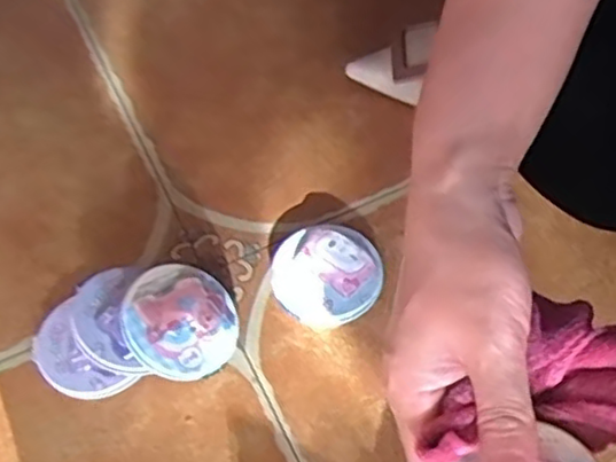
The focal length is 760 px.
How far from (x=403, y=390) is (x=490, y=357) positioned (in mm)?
40

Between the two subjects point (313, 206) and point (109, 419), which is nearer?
point (109, 419)

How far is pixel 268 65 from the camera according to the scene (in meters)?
0.61

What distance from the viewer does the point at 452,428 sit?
0.948 ft

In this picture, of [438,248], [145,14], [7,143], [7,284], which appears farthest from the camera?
[145,14]

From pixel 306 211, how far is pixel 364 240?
52mm

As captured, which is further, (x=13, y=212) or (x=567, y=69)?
(x=13, y=212)

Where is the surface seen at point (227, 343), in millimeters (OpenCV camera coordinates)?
(-48, 68, 462)

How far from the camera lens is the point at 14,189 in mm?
558

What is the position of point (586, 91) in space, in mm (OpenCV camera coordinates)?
(128, -64, 343)

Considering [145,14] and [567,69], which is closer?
[567,69]

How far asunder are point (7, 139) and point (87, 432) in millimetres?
248

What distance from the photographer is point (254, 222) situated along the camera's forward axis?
52.4cm

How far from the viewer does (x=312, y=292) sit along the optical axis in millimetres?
476

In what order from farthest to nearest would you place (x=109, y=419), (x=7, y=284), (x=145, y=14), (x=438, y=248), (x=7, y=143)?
1. (x=145, y=14)
2. (x=7, y=143)
3. (x=7, y=284)
4. (x=109, y=419)
5. (x=438, y=248)

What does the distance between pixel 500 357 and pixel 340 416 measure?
7.23 inches

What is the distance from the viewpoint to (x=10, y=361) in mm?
478

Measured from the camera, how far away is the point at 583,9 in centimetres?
30.2

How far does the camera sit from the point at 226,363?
45.8 centimetres

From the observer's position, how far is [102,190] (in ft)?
1.80

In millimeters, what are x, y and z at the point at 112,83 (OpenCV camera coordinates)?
(-151, -115, 605)

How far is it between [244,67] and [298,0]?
80 millimetres

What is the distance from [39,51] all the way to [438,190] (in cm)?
45.4
